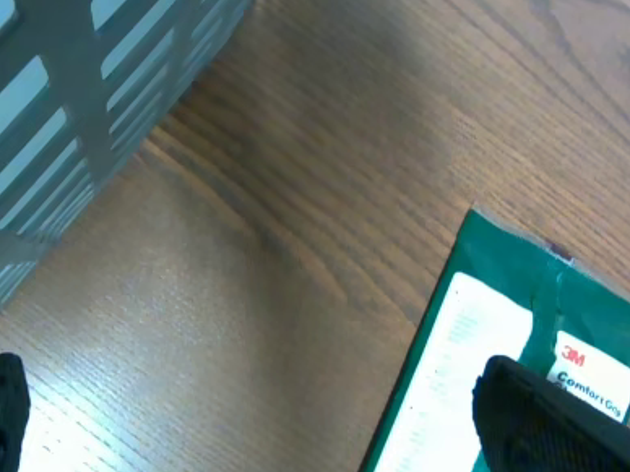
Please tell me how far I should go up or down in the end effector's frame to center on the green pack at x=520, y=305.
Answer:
down 11.8 cm
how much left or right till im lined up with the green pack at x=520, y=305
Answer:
right 15.9 cm
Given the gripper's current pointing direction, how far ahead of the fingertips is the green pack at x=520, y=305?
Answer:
17.6 cm
